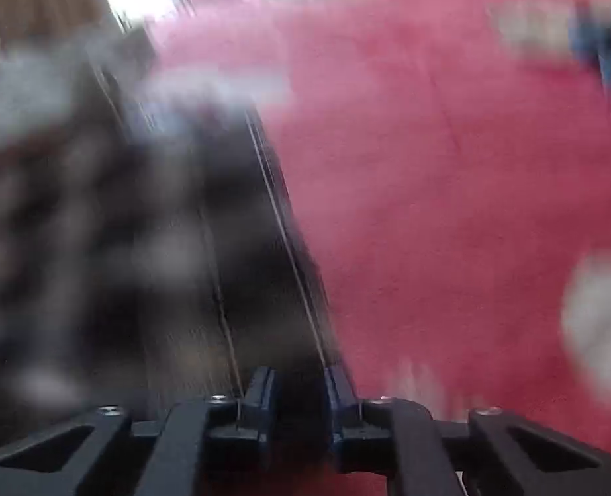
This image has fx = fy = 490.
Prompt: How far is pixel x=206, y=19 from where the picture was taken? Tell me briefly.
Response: Somewhere near 25.5 in.

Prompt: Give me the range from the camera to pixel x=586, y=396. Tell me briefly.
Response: That's 6.4 in.

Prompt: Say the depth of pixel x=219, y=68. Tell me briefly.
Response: Maybe 19.1 in.

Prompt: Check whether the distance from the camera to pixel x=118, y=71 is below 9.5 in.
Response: Nope

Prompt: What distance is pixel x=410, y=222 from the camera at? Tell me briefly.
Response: Roughly 10.1 in.

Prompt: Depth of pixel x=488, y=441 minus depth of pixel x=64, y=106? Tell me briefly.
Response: Depth difference is -14.6 in.

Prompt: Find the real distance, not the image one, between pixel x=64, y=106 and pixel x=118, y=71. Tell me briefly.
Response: Roughly 2.7 in.

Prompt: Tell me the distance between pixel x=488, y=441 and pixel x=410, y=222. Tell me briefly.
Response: It's about 7.4 in.

